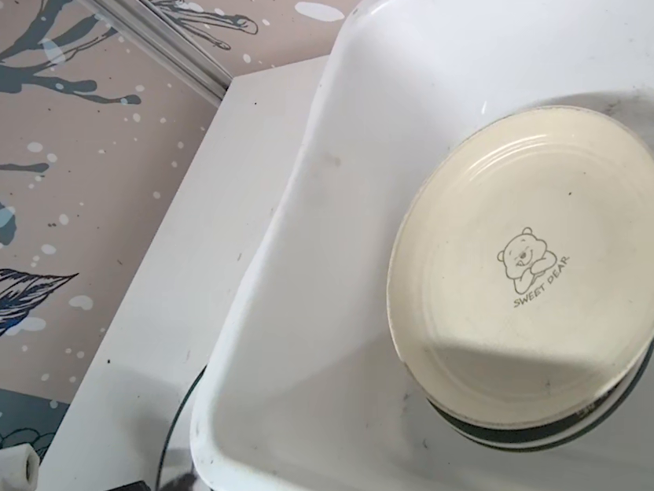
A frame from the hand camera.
Input: How much distance separates the camera from the spot at (490, 204) in metres?
Output: 0.359 m
Input: Report the depth value at the cream plate @ (534, 270). Measure in metres.
Output: 0.321 m
Input: nearer the camera? the spot at (163, 282) or the spot at (503, 147)
Output: The spot at (503, 147)
Input: What is the distance between the camera and the spot at (86, 208) in metres?
Output: 0.801 m
Input: From this vantage point, how far off is the spot at (534, 186) in metres?
Output: 0.339 m
Input: Is the spot at (107, 149) at less than 0.6 m from the camera? Yes or no?
Output: No
